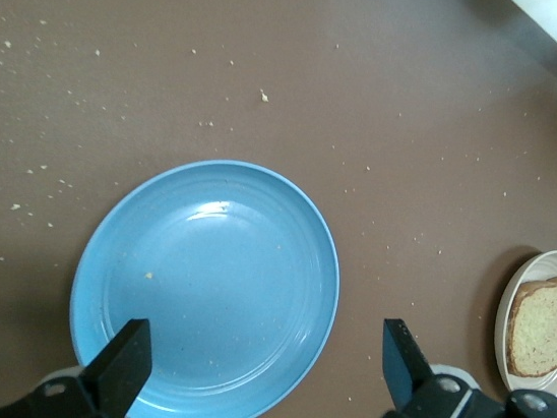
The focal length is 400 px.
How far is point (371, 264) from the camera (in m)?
0.38
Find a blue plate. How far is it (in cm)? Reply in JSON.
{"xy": [215, 250], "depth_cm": 30.3}
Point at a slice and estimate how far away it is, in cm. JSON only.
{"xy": [541, 329], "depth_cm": 46.5}
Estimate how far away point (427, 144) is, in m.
0.42
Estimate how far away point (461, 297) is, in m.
0.44
